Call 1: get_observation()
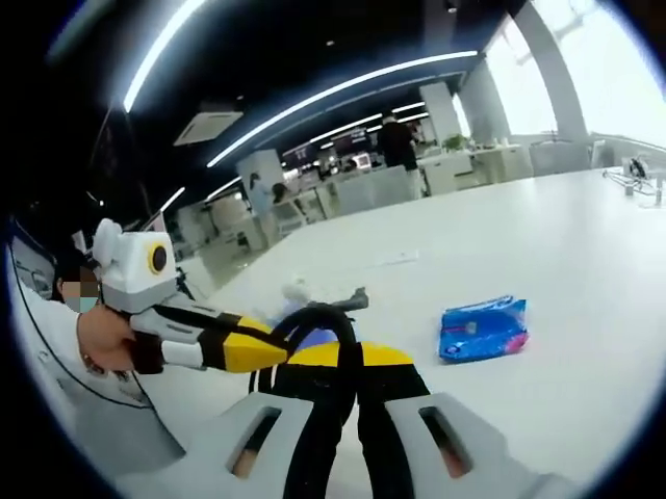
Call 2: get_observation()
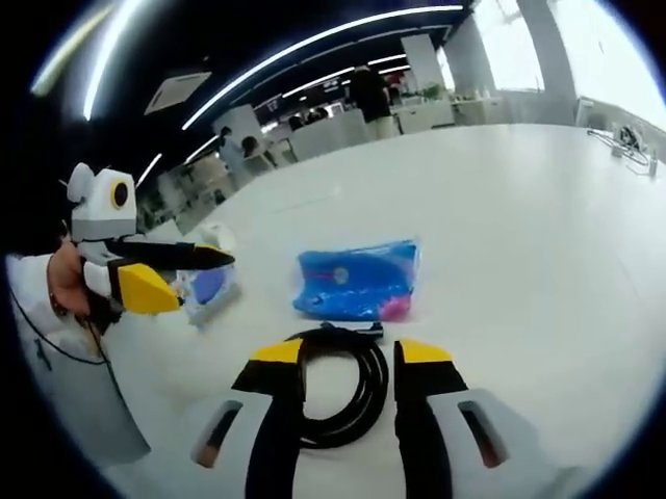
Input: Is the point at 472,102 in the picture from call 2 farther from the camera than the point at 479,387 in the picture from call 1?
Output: Yes.
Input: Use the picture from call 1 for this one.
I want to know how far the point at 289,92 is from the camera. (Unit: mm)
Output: 3131 mm.
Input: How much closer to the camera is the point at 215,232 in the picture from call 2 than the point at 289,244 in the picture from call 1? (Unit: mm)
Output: 627 mm.
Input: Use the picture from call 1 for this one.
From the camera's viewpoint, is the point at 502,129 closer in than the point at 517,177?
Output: No.
